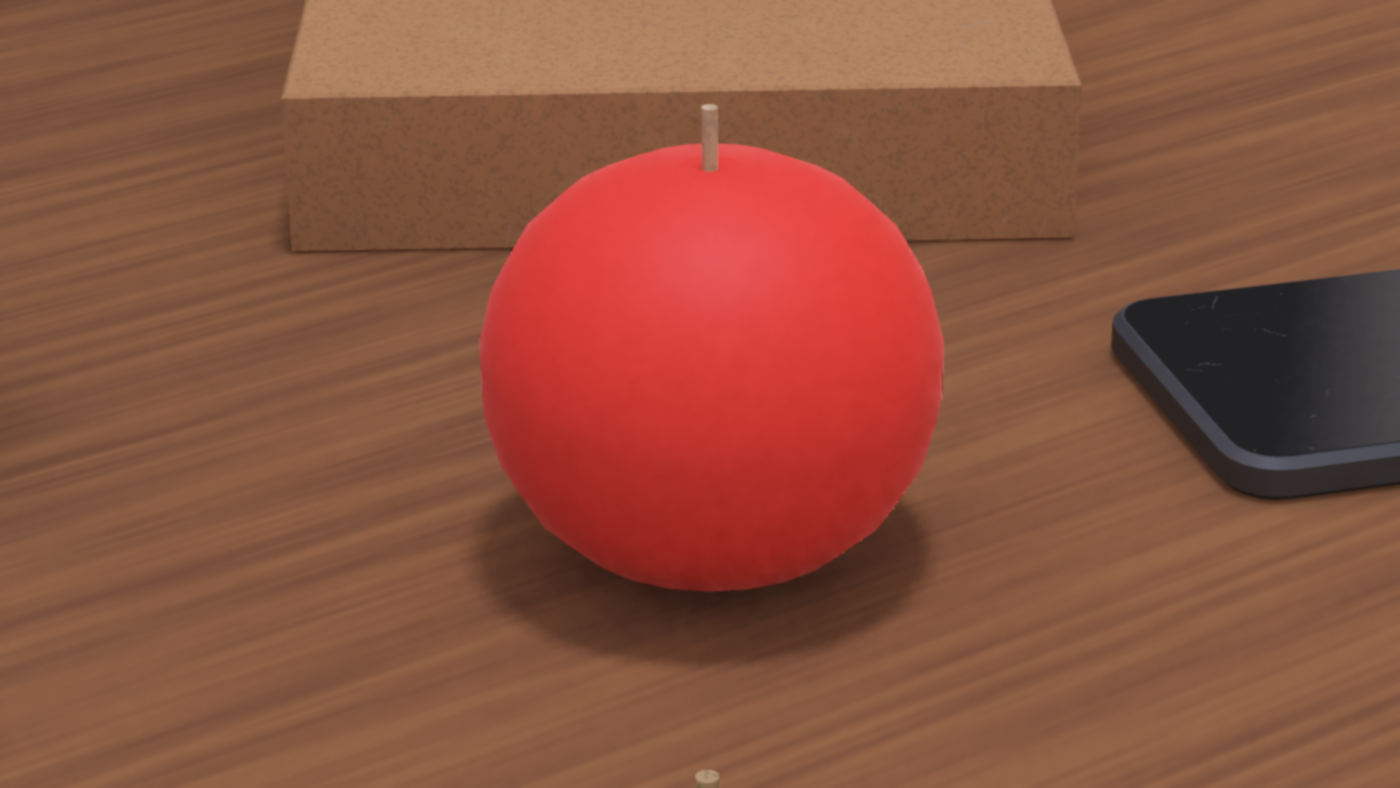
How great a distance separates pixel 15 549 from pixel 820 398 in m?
0.143

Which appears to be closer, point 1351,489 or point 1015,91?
point 1351,489

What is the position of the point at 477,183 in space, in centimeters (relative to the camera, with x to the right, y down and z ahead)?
(-4.4, -4.1, 62.9)

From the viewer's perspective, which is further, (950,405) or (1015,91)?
(1015,91)

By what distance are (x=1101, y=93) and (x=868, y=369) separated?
0.244m

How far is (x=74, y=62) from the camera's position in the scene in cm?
73.2

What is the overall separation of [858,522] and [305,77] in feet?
0.612

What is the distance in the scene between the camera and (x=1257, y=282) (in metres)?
0.619

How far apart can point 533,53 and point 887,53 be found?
0.231ft

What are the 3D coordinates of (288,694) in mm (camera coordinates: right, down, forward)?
(-63, 46, 488)

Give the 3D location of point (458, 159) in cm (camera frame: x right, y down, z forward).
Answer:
(-4.7, -4.6, 62.6)

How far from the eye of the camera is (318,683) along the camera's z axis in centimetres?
49.0

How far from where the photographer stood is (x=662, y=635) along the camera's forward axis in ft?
1.648

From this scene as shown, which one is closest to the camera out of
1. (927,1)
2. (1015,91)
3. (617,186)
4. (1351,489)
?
(617,186)

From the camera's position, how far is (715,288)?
476 millimetres

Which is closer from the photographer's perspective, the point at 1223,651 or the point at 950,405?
the point at 1223,651

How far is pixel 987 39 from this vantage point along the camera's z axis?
64.3cm

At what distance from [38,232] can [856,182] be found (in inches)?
6.49

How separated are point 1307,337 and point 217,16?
29.8 centimetres

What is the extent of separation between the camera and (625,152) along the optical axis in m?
0.626

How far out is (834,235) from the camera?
0.487 m

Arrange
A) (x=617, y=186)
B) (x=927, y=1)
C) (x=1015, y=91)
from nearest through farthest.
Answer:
(x=617, y=186)
(x=1015, y=91)
(x=927, y=1)

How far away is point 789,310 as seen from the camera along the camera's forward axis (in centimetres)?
47.7
